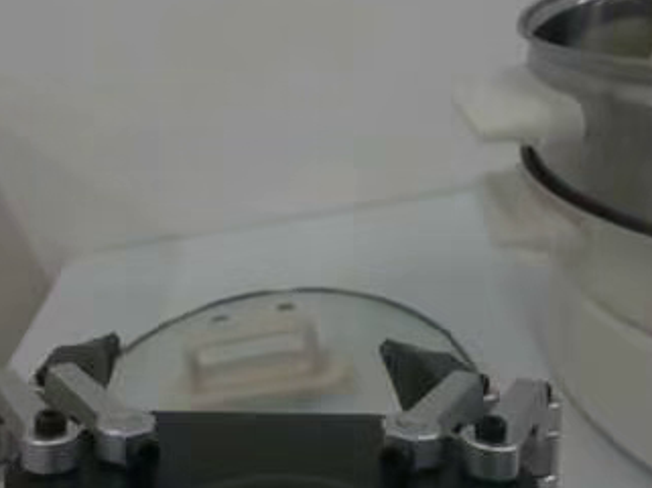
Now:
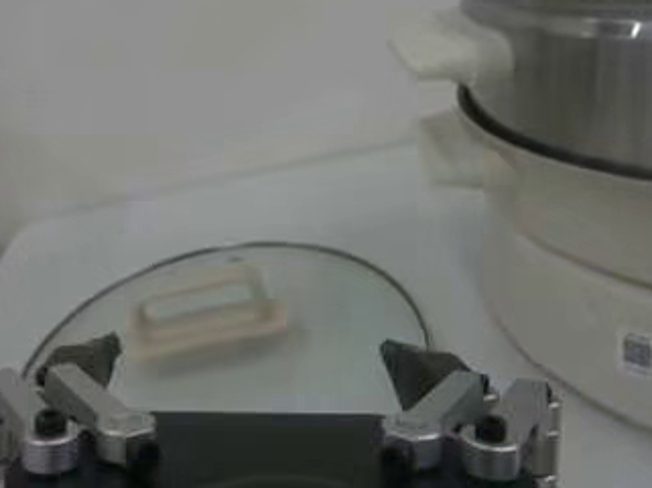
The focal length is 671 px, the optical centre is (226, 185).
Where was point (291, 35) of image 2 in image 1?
[345, 79]
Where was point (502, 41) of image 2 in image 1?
[573, 104]
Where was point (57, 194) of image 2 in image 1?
[108, 229]
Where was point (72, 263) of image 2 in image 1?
[121, 300]
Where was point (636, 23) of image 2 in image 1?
out of view
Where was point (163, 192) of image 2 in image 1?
[212, 230]
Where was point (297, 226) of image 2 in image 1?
[348, 272]
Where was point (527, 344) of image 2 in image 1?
[590, 412]
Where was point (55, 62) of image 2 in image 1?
[111, 100]
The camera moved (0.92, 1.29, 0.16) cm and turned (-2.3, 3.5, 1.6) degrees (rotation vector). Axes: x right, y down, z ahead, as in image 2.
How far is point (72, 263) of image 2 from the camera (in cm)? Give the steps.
Match in image 1: (121, 300)
Lens distortion: small
With the camera's turn undone = (121, 300) rotated by (2.3, -3.5, -1.6) degrees = (82, 277)
Parallax in y = 277 - 263 = 14 px
Pixels from centre = 277 - 185 = 92 px
Depth = (focal length * move down - pixels from centre * move ahead) / parallax = (671 * 1.29 - 92 * 0.16) / 14 = (865.59 - 14.72) / 14 = 850.87 / 14 = 60.8 cm
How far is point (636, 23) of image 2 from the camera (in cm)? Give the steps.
Match in image 1: out of view, so can't triangulate
Estimated depth ≈ 23.7 cm
